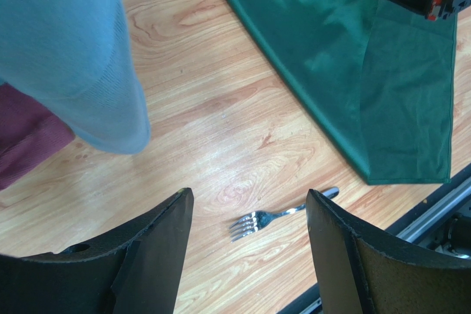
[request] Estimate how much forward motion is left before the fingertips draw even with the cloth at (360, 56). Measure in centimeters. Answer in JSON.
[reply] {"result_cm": 28.4}
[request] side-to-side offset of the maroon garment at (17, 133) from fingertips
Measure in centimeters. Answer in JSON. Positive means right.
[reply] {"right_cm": -20.0}
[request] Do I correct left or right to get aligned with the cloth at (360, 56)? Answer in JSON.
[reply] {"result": "right"}
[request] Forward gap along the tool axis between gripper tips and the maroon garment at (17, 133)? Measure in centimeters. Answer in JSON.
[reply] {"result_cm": 8.8}
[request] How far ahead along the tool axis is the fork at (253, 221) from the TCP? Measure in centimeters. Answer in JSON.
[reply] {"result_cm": 7.8}
